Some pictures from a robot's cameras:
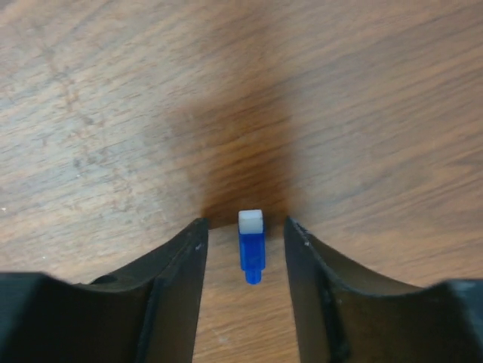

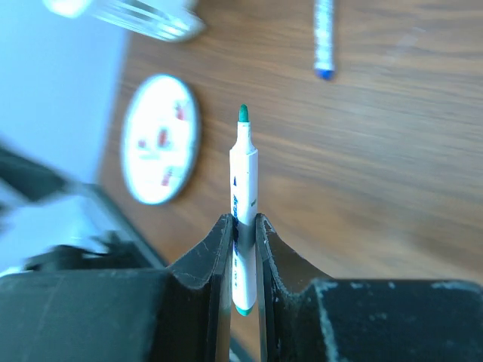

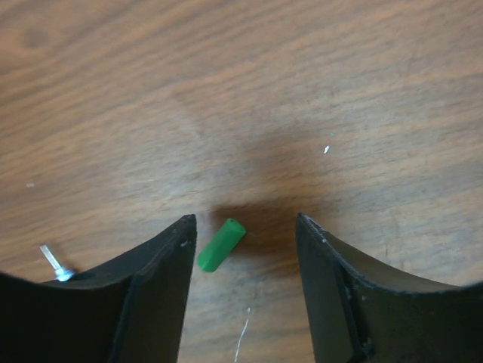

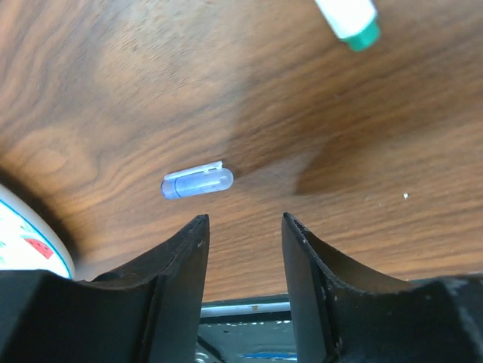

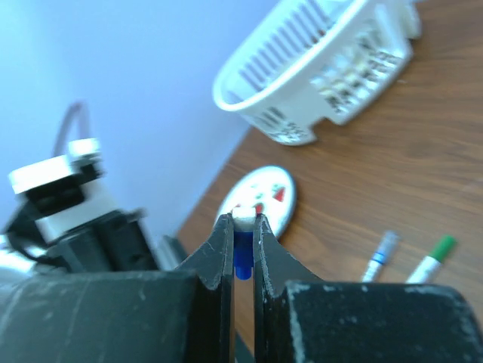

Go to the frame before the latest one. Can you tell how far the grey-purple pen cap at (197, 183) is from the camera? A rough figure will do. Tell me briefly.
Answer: Close to 162mm.
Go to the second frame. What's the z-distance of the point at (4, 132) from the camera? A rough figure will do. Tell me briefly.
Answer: Approximately 574mm.
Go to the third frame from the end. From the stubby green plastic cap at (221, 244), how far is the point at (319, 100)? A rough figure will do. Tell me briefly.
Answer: Best guess: 90mm.
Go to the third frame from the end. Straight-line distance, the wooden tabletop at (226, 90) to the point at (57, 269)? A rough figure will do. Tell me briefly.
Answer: Close to 149mm.
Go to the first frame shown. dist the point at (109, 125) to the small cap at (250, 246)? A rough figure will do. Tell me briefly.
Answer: Around 85mm, point to point.
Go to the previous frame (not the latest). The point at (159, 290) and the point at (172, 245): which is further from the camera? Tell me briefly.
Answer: I'd go with the point at (172, 245).
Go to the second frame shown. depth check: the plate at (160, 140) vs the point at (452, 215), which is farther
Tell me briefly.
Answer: Farther: the plate at (160, 140)
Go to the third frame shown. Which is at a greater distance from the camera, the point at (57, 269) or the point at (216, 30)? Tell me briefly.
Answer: The point at (57, 269) is more distant.
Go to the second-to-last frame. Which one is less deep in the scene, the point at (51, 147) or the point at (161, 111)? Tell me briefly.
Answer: The point at (161, 111) is closest.
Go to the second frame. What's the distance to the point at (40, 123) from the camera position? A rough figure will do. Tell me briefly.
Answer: The point at (40, 123) sits about 608mm away.
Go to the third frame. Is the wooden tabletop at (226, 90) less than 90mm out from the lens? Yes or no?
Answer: no
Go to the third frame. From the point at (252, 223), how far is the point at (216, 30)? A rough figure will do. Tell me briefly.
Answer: That's roughly 105mm.
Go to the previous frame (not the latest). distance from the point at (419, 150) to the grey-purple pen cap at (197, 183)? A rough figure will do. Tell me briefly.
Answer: About 108mm.
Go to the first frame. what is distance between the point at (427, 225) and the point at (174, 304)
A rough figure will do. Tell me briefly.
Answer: approx 140mm
